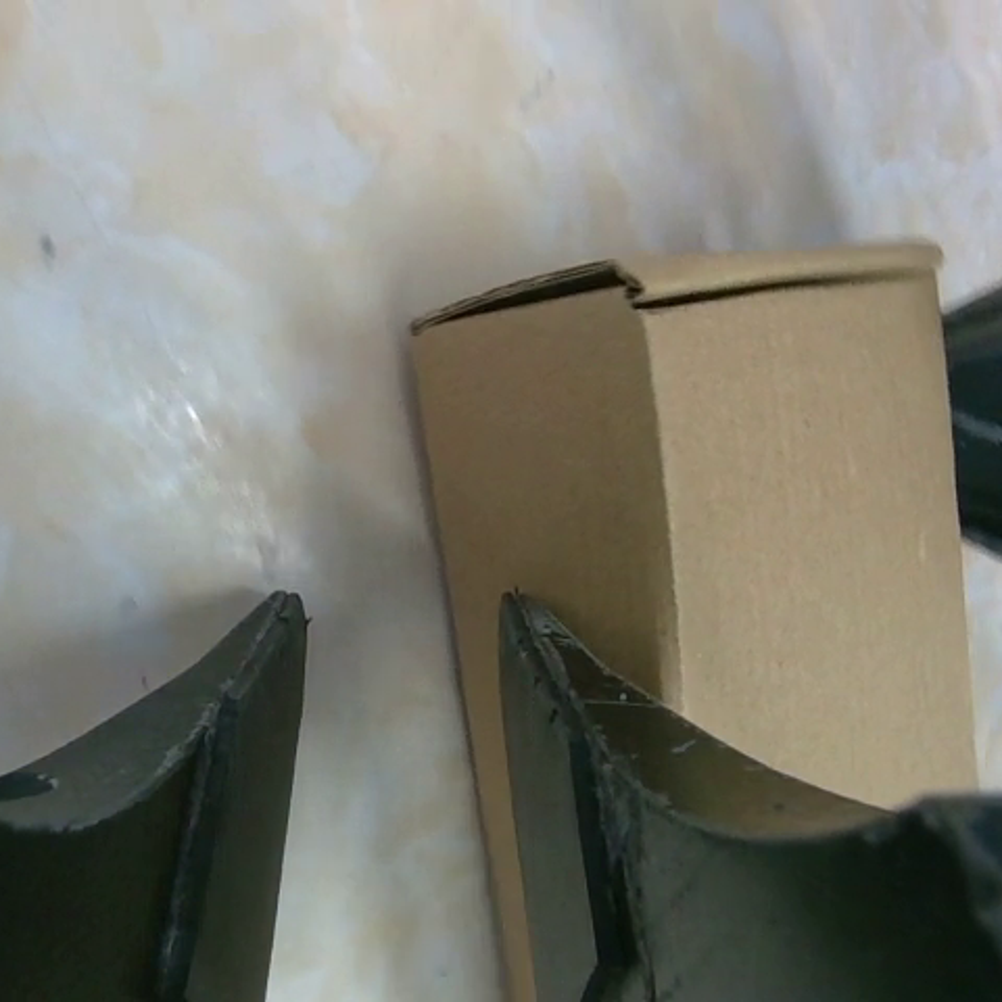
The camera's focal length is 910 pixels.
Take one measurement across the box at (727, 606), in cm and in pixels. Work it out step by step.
Actual span ≈ 9.5 cm
Edge pixels: (458, 645), (958, 574)
Span in the image = √((958 − 458)² + (645 − 574)²) = 505 px
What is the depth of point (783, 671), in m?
0.141
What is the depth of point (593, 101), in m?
0.188
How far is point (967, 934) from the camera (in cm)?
3.2
